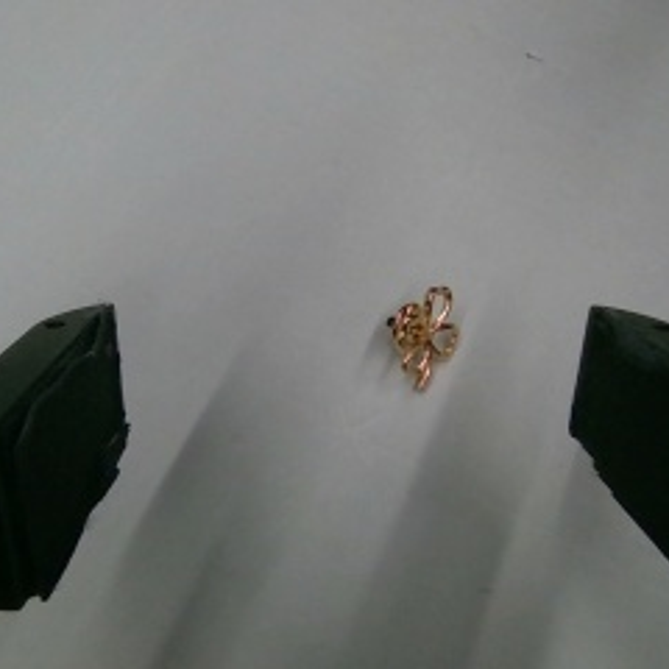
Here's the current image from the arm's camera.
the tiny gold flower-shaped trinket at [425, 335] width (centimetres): 1.4
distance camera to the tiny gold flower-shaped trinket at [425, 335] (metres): 0.129
